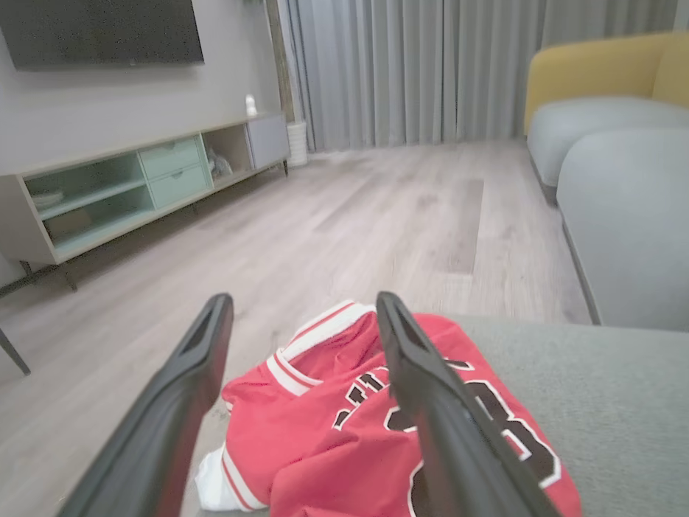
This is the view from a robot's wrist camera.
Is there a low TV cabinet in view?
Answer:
Yes.
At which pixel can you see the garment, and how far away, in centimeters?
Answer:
(x=339, y=428), 21 centimetres
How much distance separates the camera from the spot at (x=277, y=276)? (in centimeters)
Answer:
Close to 134 centimetres.
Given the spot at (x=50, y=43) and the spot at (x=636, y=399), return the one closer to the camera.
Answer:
Closer: the spot at (x=636, y=399)
